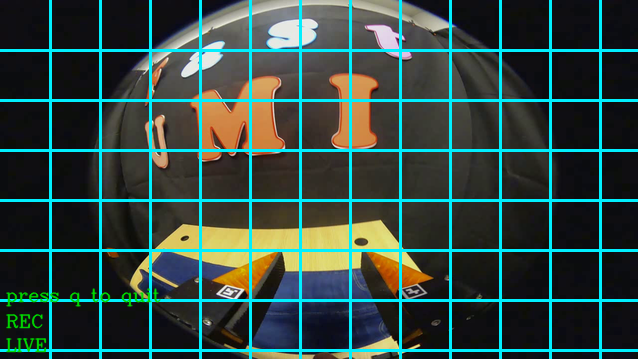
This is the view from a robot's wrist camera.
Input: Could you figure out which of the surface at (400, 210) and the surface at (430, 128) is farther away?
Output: surface at (400, 210)
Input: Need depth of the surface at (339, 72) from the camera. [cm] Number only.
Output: 35.8
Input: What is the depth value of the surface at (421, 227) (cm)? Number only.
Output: 61.7
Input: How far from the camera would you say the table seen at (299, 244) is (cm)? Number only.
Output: 52.4
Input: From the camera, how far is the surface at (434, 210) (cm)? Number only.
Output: 55.3
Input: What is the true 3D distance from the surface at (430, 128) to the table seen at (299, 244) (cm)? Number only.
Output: 67.0
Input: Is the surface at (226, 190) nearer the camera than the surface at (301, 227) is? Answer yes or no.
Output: Yes.
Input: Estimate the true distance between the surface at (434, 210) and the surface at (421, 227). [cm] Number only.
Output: 12.5
